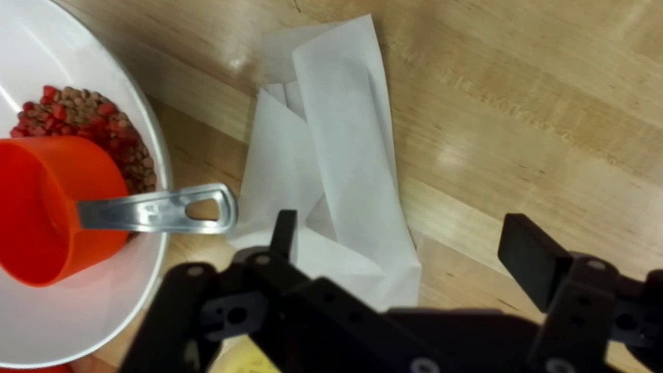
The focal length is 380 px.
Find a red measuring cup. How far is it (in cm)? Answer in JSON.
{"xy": [98, 171], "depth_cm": 18.4}
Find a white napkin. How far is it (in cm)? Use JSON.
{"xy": [342, 155], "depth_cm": 20.3}
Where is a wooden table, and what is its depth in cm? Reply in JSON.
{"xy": [517, 129], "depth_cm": 20.0}
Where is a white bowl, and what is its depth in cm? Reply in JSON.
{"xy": [57, 331], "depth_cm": 18.9}
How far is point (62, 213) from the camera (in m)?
0.220
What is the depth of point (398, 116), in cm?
20.7
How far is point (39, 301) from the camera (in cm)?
20.6
